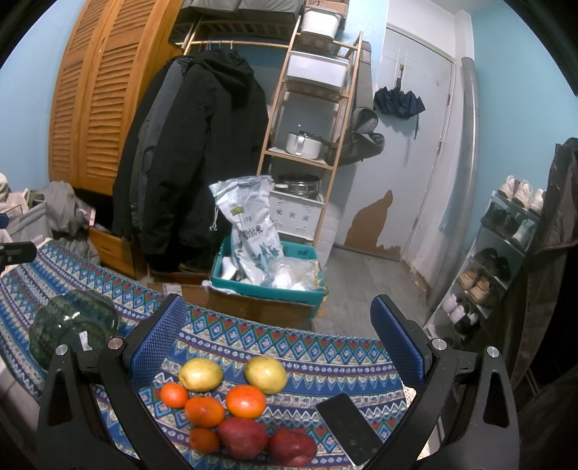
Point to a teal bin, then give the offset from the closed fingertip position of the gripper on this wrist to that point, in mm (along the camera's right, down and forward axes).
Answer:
(267, 282), offset (-39, 114, 556)

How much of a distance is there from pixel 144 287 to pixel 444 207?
1894 millimetres

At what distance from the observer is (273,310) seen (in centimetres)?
67.0

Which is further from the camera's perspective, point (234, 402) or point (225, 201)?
point (225, 201)

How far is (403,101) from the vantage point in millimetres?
1172

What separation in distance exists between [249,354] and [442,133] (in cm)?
198.9

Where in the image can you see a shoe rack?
[495,253]

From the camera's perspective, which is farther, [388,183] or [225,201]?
[388,183]

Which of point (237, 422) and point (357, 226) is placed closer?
point (237, 422)

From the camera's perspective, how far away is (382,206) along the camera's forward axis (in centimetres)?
165.5

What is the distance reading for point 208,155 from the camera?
66.4cm

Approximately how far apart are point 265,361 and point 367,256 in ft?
5.376

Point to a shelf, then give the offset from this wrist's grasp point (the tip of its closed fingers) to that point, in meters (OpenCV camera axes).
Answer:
(310, 119), offset (0.158, -0.616, 0.891)

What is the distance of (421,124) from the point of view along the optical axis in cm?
134.1

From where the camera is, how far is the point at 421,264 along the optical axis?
1582mm

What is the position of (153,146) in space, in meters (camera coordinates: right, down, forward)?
(-0.409, -0.283, 0.601)

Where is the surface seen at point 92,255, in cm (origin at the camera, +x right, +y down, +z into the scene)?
(-94.7, 10.7, 83.0)

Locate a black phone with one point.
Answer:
(348, 428)

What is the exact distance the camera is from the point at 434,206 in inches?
58.31

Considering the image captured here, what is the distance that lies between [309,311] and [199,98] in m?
0.780

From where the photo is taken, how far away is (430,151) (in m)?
1.416
